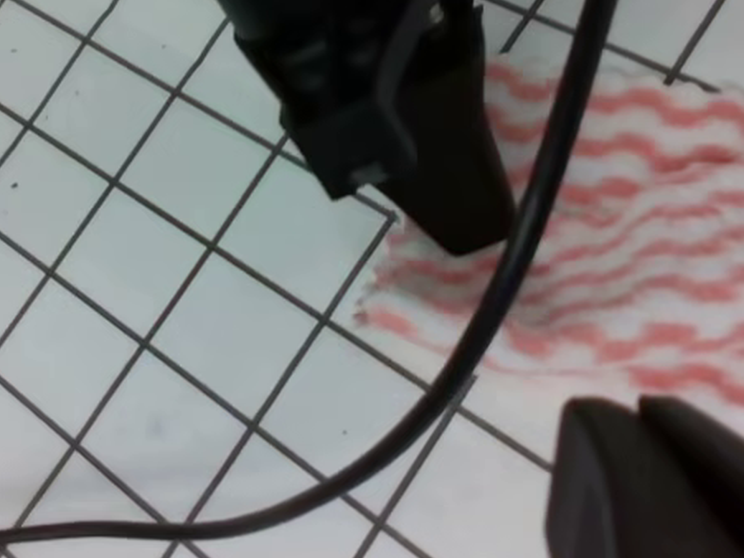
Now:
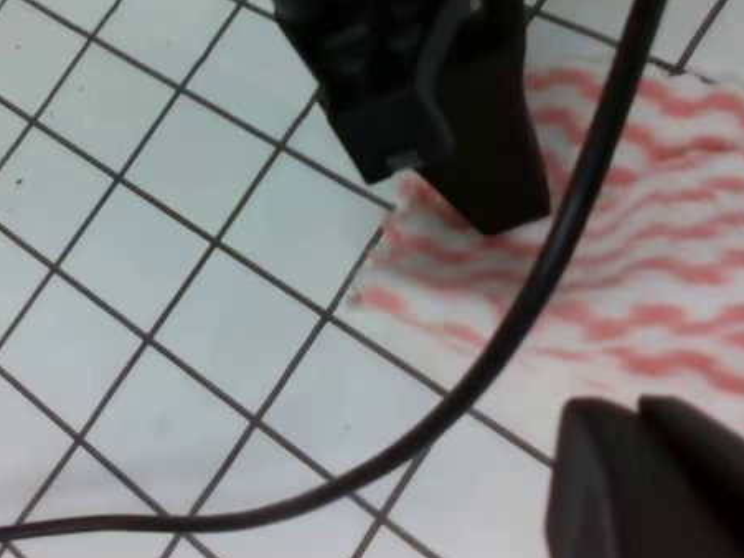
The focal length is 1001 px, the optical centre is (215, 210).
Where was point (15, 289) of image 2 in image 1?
[10, 294]
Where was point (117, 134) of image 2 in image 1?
[113, 138]
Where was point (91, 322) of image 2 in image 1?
[87, 327]
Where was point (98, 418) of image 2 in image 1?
[93, 423]
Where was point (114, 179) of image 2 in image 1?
[110, 183]
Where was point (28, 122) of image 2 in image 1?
[24, 126]
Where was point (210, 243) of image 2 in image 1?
[206, 247]
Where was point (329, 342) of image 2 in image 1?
[325, 346]
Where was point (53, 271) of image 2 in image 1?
[49, 275]
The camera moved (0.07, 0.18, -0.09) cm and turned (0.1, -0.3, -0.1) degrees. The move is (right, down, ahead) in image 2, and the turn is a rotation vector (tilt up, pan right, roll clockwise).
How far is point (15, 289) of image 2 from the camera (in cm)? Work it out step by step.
Match in image 1: (10, 294)
Lens distortion: small
Without the rotation = (10, 294) rotated by (-0.1, 0.3, 0.1) degrees = (15, 295)
Parallax in y = 295 − 289 = 6 px, too small to triangulate
Depth ≈ 35.7 cm
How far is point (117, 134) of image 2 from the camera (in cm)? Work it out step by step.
Match in image 1: (113, 138)
Lens distortion: small
Without the rotation = (113, 138) rotated by (-0.1, 0.3, 0.1) degrees = (118, 140)
Parallax in y = 140 − 134 = 6 px, too small to triangulate
Depth ≈ 36.3 cm
